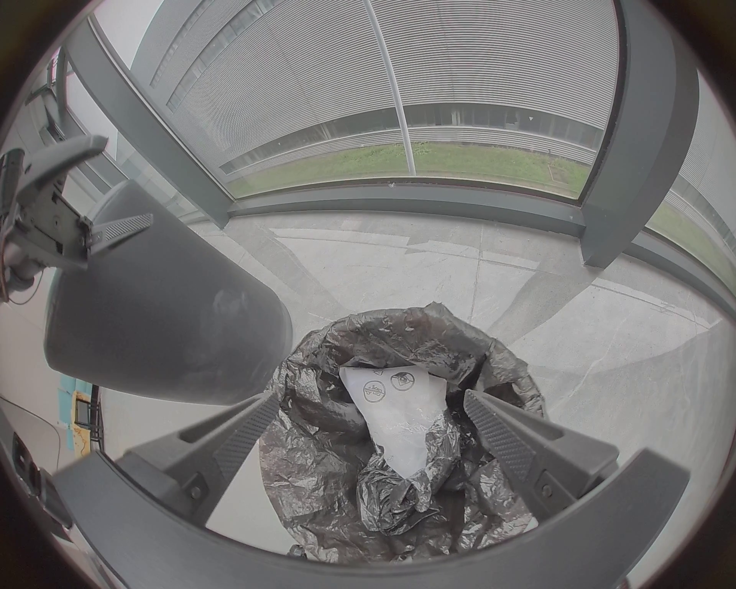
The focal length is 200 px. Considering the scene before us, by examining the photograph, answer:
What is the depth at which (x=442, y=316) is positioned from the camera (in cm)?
14.1

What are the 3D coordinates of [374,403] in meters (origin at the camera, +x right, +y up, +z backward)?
(0.007, -0.110, -0.188)

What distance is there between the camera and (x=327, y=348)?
168 millimetres

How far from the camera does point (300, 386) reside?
0.159 metres

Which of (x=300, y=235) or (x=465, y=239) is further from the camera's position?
(x=300, y=235)

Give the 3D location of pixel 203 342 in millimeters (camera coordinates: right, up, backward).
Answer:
(-246, -70, -242)

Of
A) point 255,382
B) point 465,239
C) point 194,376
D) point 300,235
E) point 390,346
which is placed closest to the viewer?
point 390,346

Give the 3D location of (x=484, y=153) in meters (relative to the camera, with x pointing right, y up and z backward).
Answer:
(0.276, 0.334, -0.365)

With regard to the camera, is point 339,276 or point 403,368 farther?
point 339,276

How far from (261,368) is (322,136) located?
0.616 metres

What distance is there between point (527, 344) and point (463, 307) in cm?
14.5

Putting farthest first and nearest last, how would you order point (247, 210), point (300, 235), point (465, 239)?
point (247, 210) → point (300, 235) → point (465, 239)

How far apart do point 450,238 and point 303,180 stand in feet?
1.858

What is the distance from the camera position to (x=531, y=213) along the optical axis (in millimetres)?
363

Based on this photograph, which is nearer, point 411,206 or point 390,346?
point 390,346

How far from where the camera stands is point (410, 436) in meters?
0.171

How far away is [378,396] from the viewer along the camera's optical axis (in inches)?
7.46

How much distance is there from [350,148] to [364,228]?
0.237 metres

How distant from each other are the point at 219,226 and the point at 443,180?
1.083 metres

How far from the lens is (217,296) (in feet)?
0.882

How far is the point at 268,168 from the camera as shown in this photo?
25.12 inches

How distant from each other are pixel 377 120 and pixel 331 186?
0.931 feet

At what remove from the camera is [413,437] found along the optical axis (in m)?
0.171
